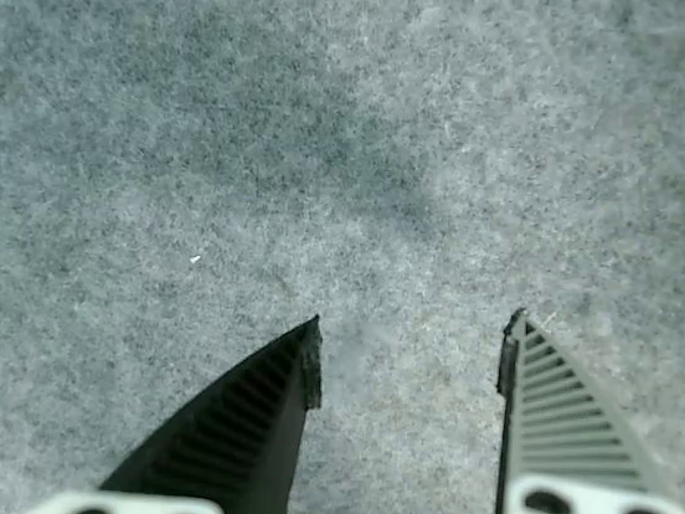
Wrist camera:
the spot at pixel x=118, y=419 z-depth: 171mm
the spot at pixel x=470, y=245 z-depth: 153mm
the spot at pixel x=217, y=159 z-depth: 157mm
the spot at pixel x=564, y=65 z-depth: 146mm
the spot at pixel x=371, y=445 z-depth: 165mm
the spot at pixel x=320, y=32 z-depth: 149mm
